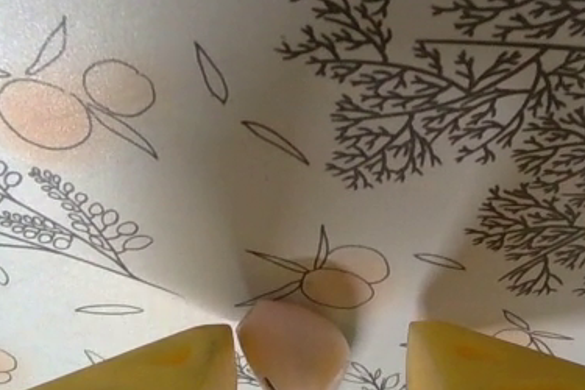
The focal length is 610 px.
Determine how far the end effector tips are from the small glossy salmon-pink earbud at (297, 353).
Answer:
0.2 in.
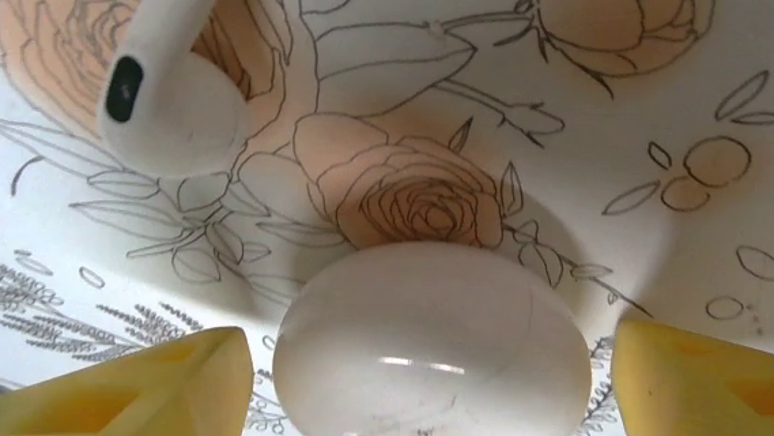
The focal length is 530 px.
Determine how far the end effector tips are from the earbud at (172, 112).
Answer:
2.4 in.
